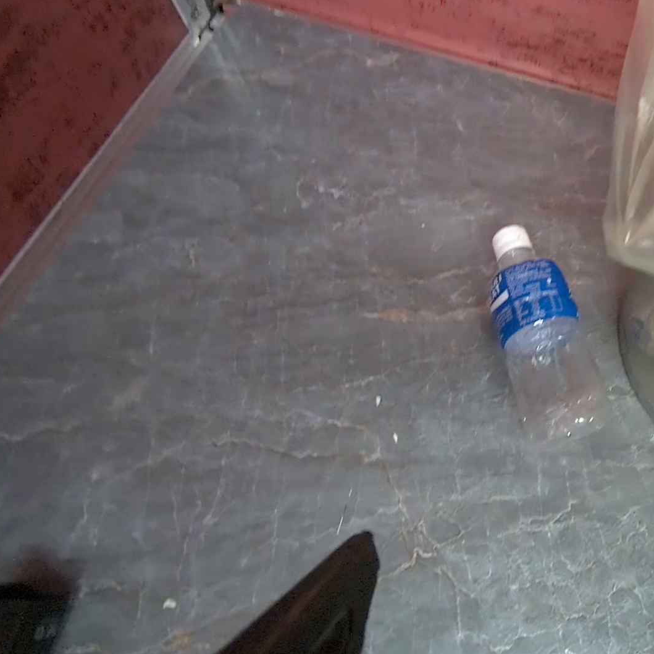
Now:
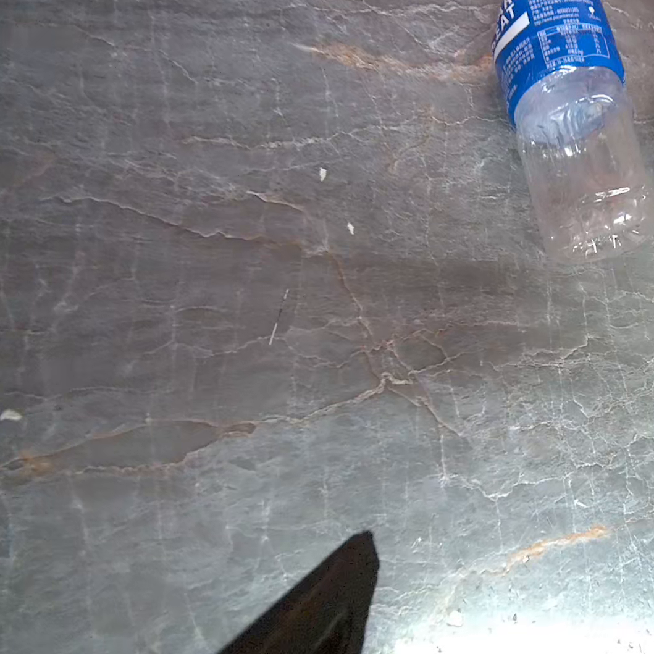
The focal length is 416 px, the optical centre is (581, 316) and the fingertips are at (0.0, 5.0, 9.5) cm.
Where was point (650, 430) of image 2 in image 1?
[627, 580]
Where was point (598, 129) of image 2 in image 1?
[560, 354]
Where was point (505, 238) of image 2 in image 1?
[504, 430]
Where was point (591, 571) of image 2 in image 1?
out of view
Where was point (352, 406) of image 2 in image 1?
[392, 577]
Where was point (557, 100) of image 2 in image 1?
[529, 342]
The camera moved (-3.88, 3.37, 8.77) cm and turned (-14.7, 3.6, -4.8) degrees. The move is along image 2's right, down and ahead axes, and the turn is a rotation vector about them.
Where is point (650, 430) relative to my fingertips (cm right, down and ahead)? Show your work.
Match in image 1: (627, 580)
Lens distortion: small
Corrected for the turn = (627, 580) rotated by (14.7, -3.6, 4.8) degrees = (581, 450)
Parallax in x = 581 - 650 = -69 px
Pixels from centre = 581 - 581 = 0 px
Depth = (focal length * move right - pixels from centre * move ahead) / parallax = (416 * (-3.88) - 0 * 8.77) / (-69) = (-1614.08 - 0) / (-69) = -1614.08 / (-69) = 23.4 cm
Right of the camera ≈ 3.9 cm
Down from the camera ≈ 6.0 cm
From the fingertips = (right, down, depth) - fingertips = (3.9, 6.0, 23.4) - (0.0, 5.0, 9.5) = (3.9, 1.0, 13.9) cm
Between the fingers? no
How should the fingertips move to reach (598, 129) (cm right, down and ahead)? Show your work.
Match in image 1: (560, 354)
Lens distortion: small, but non-square pixels can throw off triangulation
Estimated depth ≈ 21.1 cm
Right of the camera ≈ 0.8 cm
Down from the camera ≈ -8.9 cm
From the fingertips = (right, down, depth) - fingertips = (0.8, -8.9, 21.1) - (0.0, 5.0, 9.5) = (0.8, -13.9, 11.6) cm
Between the fingers? no
